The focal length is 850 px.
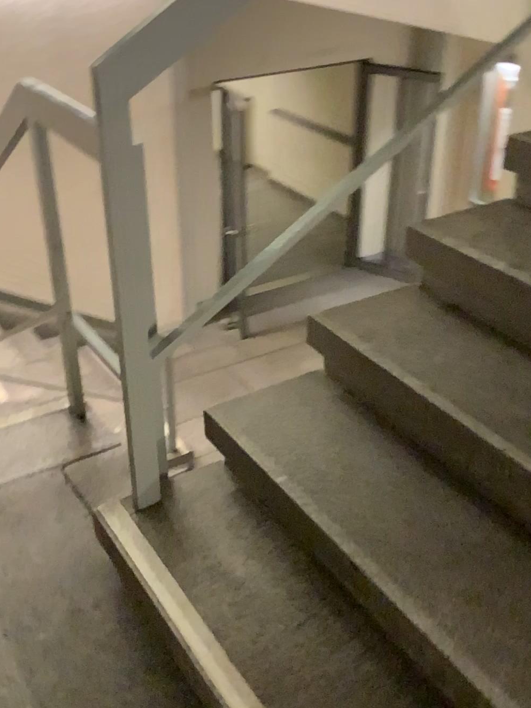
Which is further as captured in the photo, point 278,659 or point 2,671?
point 2,671

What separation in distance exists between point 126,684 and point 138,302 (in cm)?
75

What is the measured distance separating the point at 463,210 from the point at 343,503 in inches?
33.2

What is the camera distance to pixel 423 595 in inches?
56.2

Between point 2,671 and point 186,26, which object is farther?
point 2,671

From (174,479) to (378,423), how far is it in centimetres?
50

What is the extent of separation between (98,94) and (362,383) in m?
0.83

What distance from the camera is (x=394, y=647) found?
4.91 feet

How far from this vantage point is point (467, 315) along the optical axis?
6.39 feet

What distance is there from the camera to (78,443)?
2351mm

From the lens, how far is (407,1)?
416cm

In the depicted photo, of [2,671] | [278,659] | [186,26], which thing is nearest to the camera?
[186,26]

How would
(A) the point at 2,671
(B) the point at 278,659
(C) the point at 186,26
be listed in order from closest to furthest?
(C) the point at 186,26, (B) the point at 278,659, (A) the point at 2,671

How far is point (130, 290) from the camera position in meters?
1.71

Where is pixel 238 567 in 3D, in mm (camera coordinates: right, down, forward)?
(-54, 429, 1702)

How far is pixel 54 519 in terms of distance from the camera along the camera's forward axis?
6.77ft

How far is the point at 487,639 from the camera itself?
1.35 metres

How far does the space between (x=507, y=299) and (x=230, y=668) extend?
0.93m

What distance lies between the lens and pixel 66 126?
1.73 metres

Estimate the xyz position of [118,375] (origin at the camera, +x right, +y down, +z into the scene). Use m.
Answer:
(-0.31, 0.05, 1.80)

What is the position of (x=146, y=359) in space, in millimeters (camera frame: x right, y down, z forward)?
(-247, 11, 1752)

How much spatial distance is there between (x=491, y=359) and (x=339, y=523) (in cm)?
50
